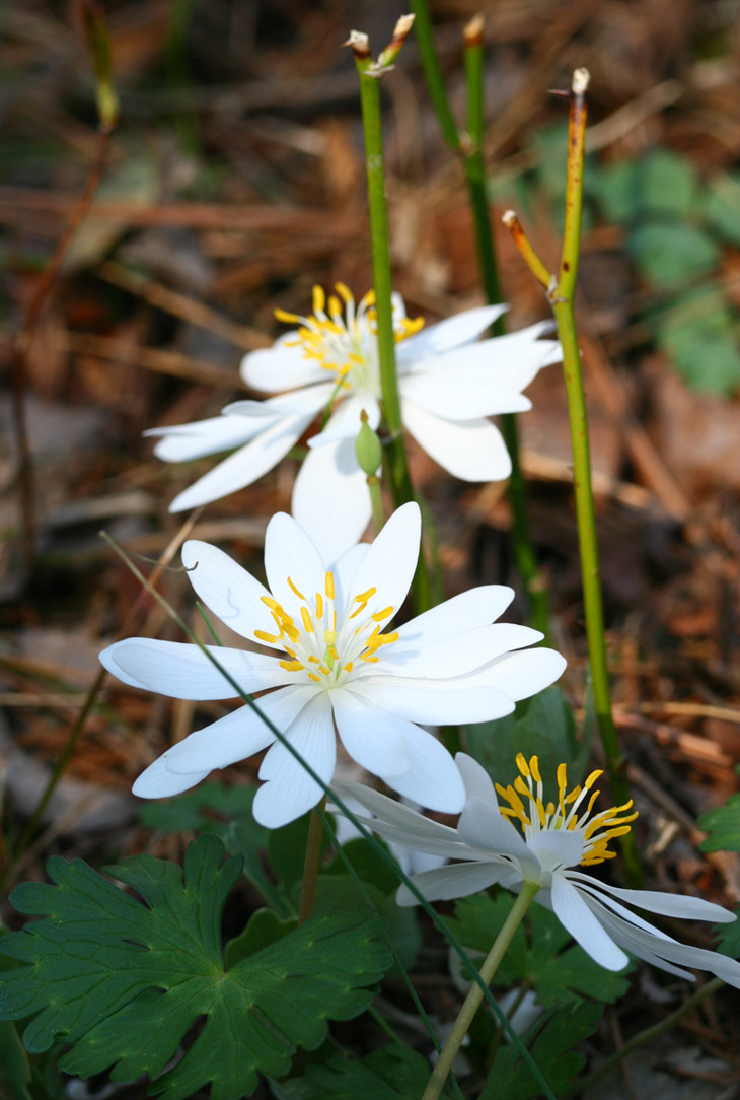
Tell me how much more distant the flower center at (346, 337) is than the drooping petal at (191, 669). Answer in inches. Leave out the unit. 1.4
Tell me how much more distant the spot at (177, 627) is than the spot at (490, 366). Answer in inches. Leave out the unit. 2.5
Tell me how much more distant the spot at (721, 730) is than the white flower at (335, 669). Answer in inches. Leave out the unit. 2.2
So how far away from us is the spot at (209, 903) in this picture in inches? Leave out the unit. 5.2
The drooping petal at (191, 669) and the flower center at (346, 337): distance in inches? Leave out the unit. 2.0
